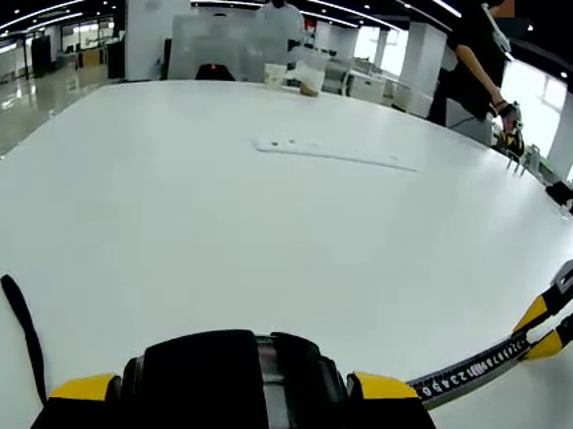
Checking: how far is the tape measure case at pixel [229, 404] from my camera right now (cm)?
6.3 cm
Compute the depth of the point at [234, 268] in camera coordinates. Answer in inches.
8.5 in
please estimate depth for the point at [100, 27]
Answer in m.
3.420 m
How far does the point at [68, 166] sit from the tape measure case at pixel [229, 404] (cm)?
39.7 cm
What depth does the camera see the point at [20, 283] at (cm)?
15.0 cm
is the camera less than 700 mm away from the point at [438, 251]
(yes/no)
yes
